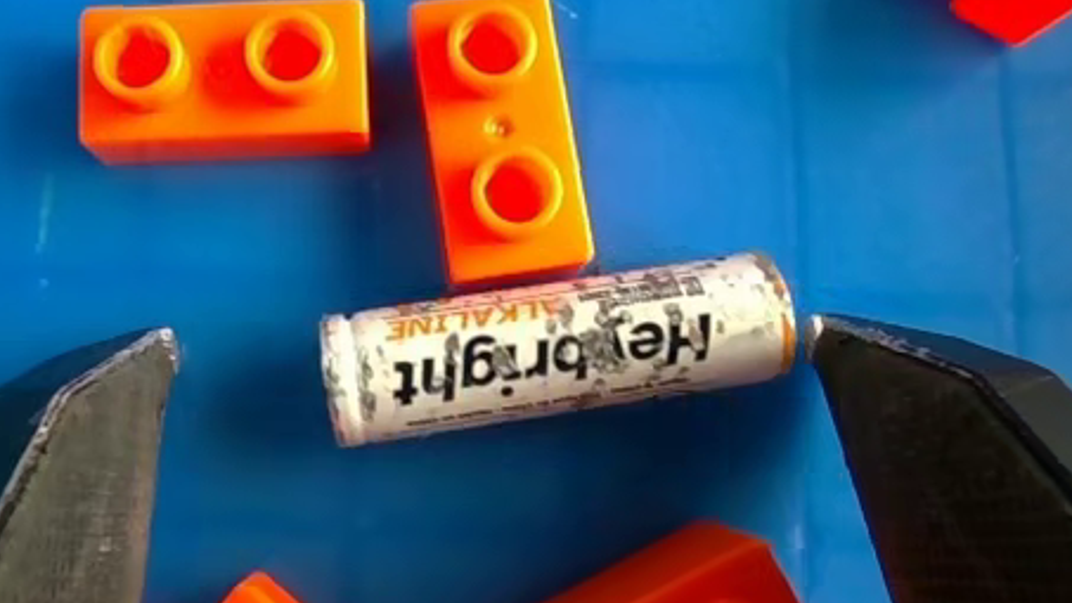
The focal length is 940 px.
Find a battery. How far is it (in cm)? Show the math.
Pixel: (597, 341)
Opposite edges: (324, 383), (792, 310)
Size in the image = sqrt((792 - 324)**2 + (383 - 310)**2) = 474 px
Actual size ~ 4.6 cm
Depth = focal length * actual size / size in the image = 940 * 4.6 / 474 = 9.1 cm
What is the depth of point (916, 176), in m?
0.11
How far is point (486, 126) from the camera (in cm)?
9.7
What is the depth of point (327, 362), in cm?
9.1
